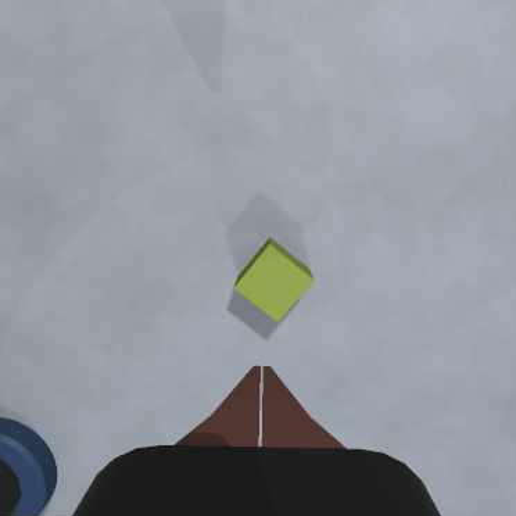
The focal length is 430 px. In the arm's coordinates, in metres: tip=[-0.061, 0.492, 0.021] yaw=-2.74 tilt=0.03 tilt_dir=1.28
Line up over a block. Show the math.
Block: at (273, 280)
Going straight down, the gripper lands at: (265, 301)
Error right in the image: about 0.005 m
Error up in the image: about 0.013 m
Image right, in the arm's axes = (cos(yaw), sin(yaw)) = (cos(-2.74), sin(-2.74)) = (-0.920, -0.391)
Image up, in the arm's axes = (-sin(yaw), cos(yaw)) = (0.391, -0.920)
Move = error right * image right + error up * image up = 0.005 * (-0.920, -0.391) + 0.013 * (0.391, -0.920) = (0.000, -0.014) m
Target = tip + move = (-0.061, 0.492) + (0.000, -0.014) = (-0.061, 0.478) m
Distance to move = sqrt(0.000^2 + (-0.014)^2) = 0.014 m
Already lined up (within 0.02 m)? 0.014 < 0.02, so yes
